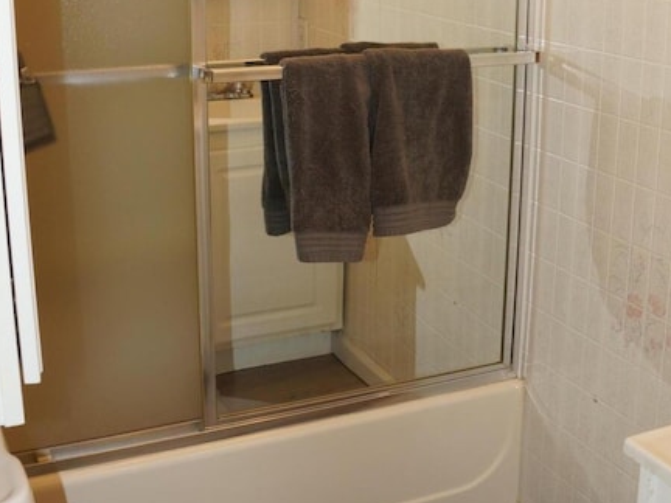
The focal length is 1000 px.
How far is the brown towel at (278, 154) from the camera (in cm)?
198.2
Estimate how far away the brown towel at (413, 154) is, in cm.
208.6
